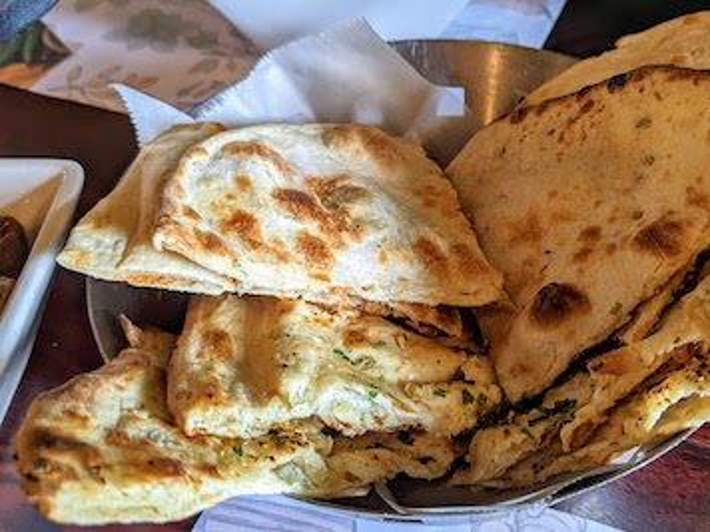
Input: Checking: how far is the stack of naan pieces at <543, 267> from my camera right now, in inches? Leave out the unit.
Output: 17.6
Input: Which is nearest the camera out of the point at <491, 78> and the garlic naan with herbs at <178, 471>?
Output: garlic naan with herbs at <178, 471>
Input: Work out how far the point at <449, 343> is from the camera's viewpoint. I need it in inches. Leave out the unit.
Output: 17.3
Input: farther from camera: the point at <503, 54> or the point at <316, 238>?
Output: point at <503, 54>
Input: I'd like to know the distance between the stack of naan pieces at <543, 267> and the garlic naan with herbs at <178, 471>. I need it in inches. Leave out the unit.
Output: 5.1
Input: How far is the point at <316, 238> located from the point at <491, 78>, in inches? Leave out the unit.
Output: 5.1
